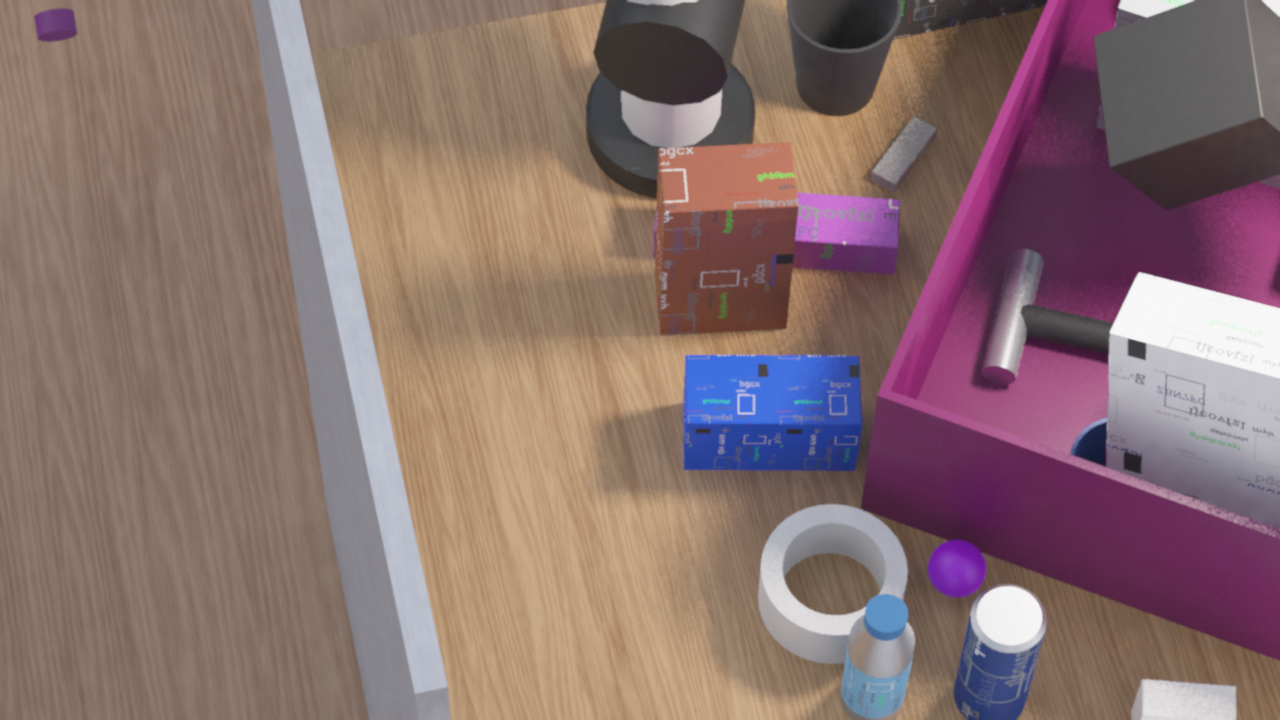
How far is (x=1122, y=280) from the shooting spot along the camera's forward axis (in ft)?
8.41

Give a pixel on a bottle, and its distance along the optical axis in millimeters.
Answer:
(878, 661), 2281 millimeters

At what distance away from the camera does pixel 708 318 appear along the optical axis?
2.52 metres

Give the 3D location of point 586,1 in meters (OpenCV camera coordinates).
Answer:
(-0.061, -0.406, 3.689)

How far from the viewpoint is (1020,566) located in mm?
2437

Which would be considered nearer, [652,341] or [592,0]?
[652,341]

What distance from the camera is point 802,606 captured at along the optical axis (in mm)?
2365

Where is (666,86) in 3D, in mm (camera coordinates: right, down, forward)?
(20, -208, 2486)

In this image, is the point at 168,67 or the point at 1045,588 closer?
the point at 1045,588

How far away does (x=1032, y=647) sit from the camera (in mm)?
2261

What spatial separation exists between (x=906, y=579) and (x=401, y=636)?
0.52 m

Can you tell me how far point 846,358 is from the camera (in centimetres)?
244.4

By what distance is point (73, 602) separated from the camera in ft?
10.80

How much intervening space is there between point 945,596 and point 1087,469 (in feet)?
0.62

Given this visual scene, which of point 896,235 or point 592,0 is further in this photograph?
point 592,0

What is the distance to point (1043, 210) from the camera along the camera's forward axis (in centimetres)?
259.8

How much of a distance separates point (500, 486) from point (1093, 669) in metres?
0.46

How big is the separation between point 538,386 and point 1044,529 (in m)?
0.41
